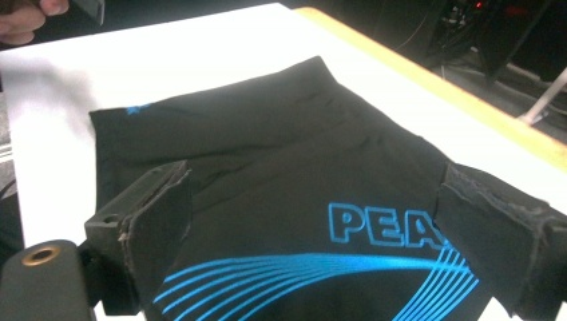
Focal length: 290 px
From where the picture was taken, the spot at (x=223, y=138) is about 33.1 centimetres away.
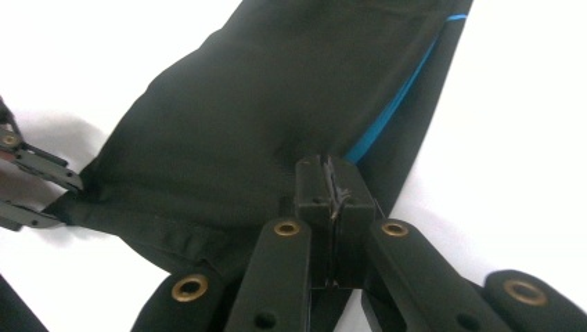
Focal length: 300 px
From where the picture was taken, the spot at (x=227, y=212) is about 17.3 centimetres away.
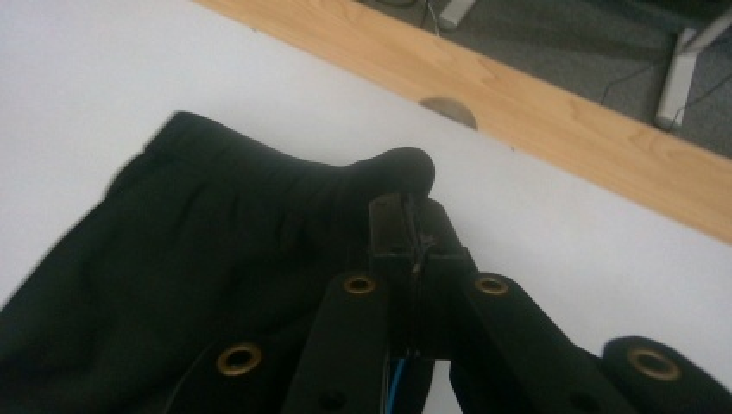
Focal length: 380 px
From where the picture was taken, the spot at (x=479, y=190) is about 22.7 centimetres away.
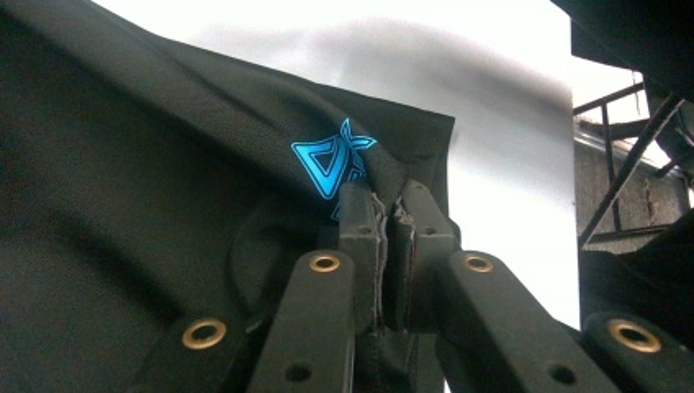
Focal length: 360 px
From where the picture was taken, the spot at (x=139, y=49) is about 18.3 centimetres away.
